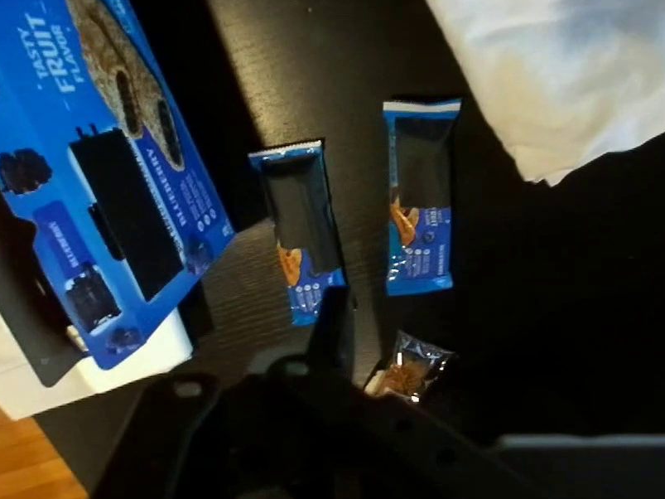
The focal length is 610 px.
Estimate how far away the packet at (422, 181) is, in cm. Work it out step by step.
True size: about 14.0 cm
Endpoints: (421, 103), (425, 292)
Size in the image = sqrt((425 - 421)^2 + (292 - 103)^2) = 189 px
Distance from the camera = focal length * true size / size in the image = 610 * 14.0 / 189 = 45.2 cm
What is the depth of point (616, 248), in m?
0.453
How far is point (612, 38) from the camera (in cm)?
37.4
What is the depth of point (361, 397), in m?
0.100
